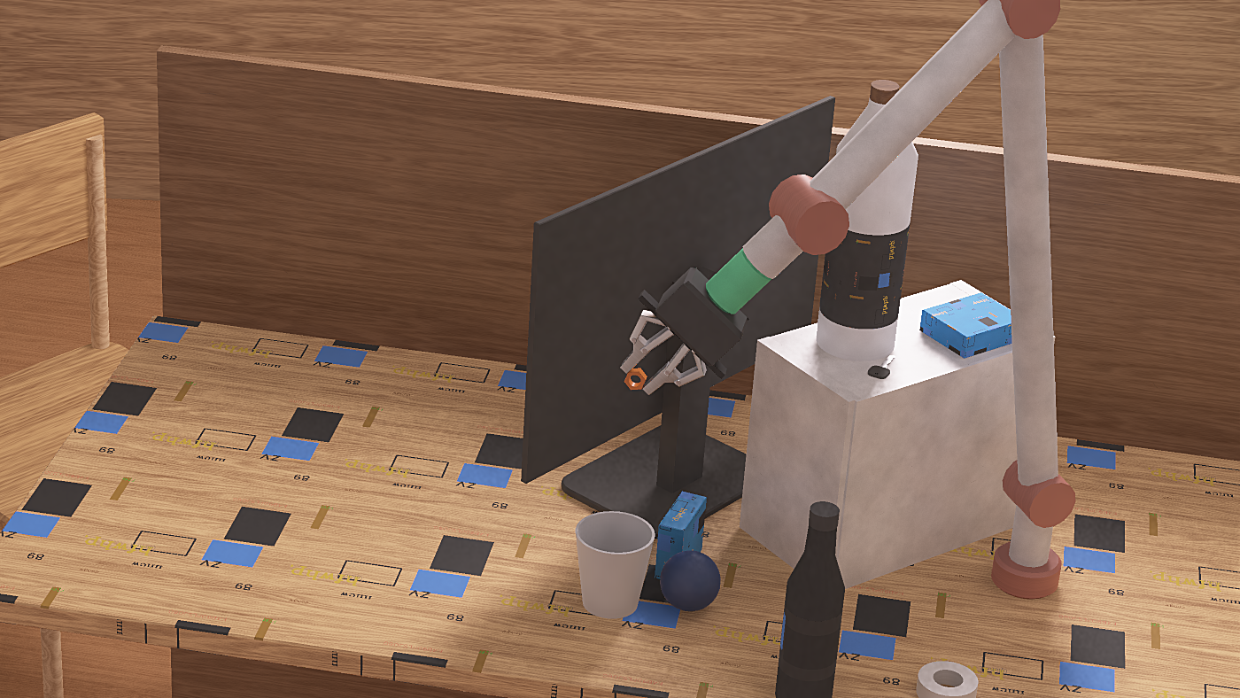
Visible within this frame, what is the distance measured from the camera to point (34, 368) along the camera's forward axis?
162.57 inches

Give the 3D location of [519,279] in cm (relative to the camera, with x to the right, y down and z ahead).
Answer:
(-12.9, -8.9, 342.1)

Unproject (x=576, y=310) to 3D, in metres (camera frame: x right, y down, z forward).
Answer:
(-0.048, -0.042, 2.890)

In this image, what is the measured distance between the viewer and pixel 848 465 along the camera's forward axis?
2.898m

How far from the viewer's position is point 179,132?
11.166ft

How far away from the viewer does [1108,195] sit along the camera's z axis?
3.234 meters

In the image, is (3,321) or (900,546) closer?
(900,546)

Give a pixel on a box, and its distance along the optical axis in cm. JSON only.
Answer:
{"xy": [680, 529], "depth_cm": 294.0}

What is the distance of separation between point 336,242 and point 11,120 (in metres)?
2.406

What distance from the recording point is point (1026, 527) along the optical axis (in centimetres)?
296.3

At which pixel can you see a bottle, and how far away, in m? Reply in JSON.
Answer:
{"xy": [869, 255], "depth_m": 2.879}

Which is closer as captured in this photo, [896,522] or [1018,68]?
[1018,68]

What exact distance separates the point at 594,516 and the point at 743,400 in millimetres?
484

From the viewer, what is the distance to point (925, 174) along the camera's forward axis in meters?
3.261

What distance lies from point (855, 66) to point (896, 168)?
9.290 feet

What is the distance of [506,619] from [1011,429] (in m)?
0.623

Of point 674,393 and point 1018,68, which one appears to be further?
point 674,393

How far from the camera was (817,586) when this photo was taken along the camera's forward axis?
2706 mm

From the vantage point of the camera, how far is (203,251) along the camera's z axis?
347.9 cm
